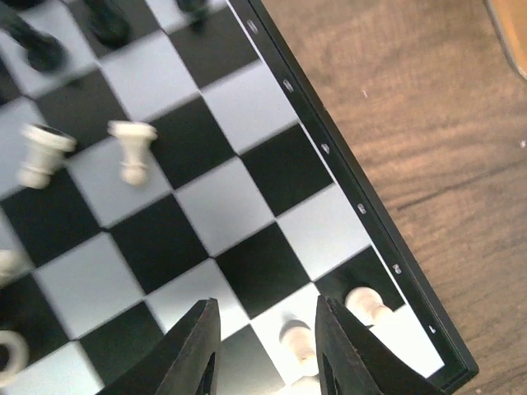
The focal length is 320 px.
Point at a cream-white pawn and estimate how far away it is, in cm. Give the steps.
Pixel: (136, 136)
Edges: (132, 122), (132, 184)
Apparent size = 184 - 122 = 62 px
Real size ~ 2.6 cm
Distance from the camera = focal length * real size / apparent size = 320 * 2.6 / 62 = 13.4 cm
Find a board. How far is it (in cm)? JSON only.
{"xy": [257, 214], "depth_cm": 14.0}
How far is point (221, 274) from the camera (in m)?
0.137
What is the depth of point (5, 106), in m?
0.132
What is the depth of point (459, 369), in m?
0.146
